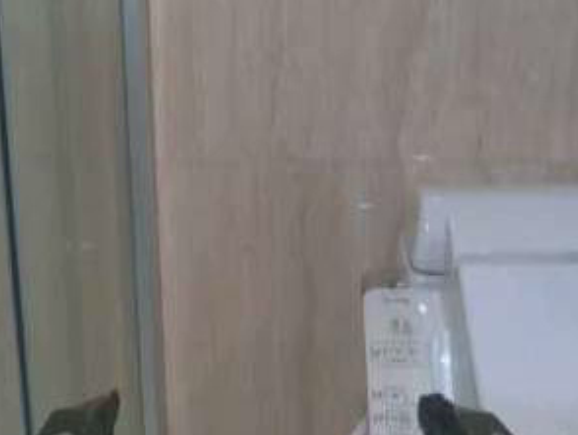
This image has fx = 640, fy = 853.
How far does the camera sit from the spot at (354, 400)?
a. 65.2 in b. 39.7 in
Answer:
b
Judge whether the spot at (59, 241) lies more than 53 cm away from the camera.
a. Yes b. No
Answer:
a
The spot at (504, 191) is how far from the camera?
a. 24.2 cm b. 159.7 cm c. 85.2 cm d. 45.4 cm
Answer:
c
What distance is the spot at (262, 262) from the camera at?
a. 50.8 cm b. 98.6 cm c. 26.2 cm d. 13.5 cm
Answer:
b
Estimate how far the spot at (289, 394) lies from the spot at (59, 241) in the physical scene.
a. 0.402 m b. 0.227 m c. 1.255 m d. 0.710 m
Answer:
a
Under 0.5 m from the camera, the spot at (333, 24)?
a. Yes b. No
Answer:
b
